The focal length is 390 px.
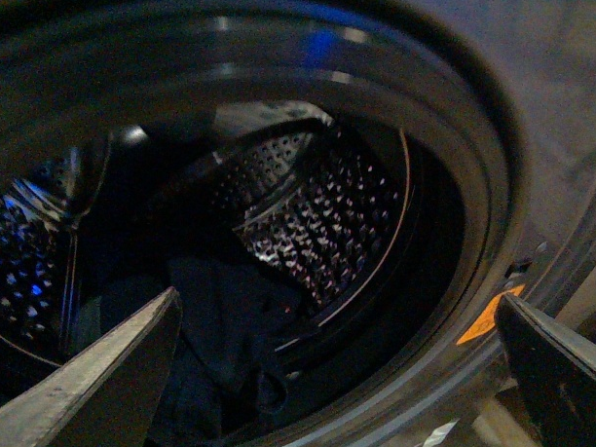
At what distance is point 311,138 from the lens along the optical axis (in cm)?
68.2

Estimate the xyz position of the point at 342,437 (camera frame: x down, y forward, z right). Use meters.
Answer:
(0.229, 0.409, 0.047)

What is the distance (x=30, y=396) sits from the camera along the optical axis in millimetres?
63

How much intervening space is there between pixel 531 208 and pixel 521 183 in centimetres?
2.8

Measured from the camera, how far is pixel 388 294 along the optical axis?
0.385 metres

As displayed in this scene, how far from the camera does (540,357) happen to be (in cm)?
8.2

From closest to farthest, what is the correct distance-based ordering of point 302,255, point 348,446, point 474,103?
point 474,103 → point 348,446 → point 302,255

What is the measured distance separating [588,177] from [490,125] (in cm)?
10.4

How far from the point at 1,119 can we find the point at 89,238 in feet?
1.705

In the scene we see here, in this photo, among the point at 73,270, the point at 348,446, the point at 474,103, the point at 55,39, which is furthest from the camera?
the point at 73,270

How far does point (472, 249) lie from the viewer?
25.3 cm

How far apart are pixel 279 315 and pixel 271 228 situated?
233mm

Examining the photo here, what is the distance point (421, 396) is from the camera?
42.0 cm

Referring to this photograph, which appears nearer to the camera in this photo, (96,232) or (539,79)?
(539,79)

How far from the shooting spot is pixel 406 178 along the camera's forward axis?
30.5 centimetres

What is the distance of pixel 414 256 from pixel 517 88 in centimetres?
18.2

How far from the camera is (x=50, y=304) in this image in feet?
1.484

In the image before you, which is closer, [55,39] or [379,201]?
[55,39]

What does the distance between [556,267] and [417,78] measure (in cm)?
23.2

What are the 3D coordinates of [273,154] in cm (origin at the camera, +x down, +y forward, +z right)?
(-12.0, 67.8, -4.3)

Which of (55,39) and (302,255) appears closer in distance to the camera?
(55,39)

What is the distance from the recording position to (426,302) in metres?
0.334

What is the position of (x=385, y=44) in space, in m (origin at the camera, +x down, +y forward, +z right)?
(-0.066, 0.143, 0.032)
